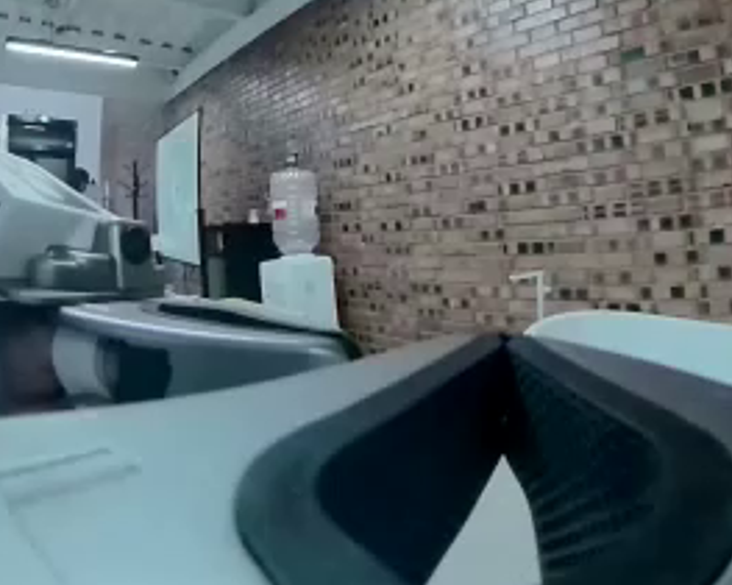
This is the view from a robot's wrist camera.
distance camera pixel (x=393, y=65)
approximately 188.0 cm
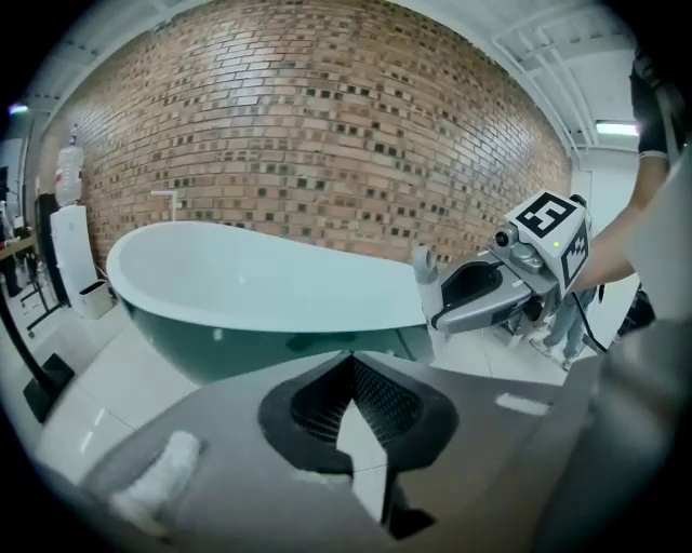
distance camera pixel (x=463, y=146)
approximately 72.9 cm
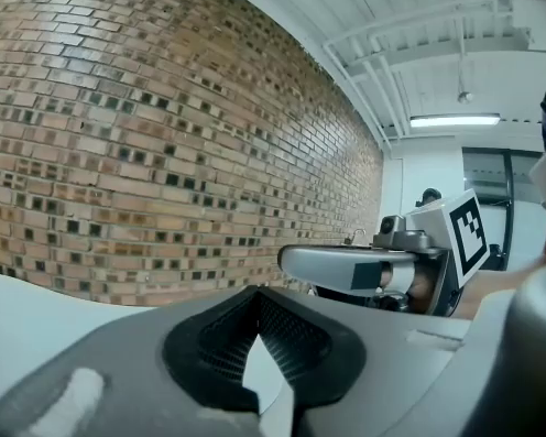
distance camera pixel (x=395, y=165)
approximately 246.7 cm
